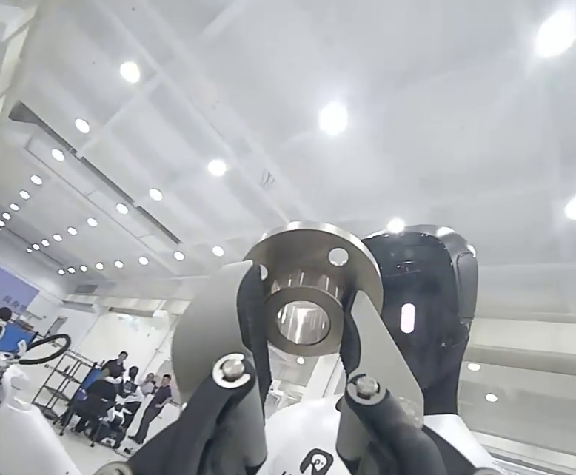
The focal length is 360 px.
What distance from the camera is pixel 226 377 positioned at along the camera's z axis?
0.08 meters

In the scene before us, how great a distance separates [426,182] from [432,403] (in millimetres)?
3868

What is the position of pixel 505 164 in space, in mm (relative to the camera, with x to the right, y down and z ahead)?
(2093, -708, 3454)

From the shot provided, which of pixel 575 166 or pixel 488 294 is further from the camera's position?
pixel 488 294

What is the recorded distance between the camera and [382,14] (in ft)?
10.34

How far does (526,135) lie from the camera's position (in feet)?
10.54

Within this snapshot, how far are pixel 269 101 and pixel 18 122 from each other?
187.97 inches

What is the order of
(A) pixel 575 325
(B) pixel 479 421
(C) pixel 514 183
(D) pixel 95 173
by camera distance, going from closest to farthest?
(C) pixel 514 183 → (A) pixel 575 325 → (B) pixel 479 421 → (D) pixel 95 173

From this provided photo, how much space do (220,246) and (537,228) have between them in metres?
4.78

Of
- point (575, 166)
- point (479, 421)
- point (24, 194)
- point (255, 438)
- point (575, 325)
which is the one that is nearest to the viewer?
point (255, 438)

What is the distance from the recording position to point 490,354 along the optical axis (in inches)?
187.31

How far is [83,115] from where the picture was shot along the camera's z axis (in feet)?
18.42

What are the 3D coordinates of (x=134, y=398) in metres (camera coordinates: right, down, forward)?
(-2.480, 2.549, 5.344)

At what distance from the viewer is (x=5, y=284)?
599.8 cm

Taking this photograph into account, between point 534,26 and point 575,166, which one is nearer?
point 534,26

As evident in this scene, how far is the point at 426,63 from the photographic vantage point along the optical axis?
323.4 cm

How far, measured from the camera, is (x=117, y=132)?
5.51 meters

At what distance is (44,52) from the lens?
5093 millimetres

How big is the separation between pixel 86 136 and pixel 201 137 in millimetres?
2304

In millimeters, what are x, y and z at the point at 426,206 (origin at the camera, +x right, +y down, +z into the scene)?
(1608, -355, 4156)

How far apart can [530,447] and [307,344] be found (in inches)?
267.14

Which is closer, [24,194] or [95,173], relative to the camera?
[95,173]

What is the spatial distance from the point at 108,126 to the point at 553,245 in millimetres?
6019
